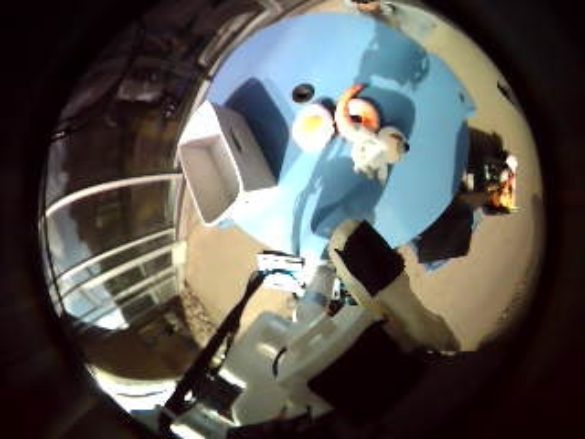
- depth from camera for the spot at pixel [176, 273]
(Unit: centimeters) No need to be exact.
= 272
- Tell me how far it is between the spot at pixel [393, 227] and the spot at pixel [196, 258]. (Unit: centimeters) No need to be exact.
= 313
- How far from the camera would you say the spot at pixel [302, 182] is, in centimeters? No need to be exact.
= 41
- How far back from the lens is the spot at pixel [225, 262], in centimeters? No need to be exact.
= 197
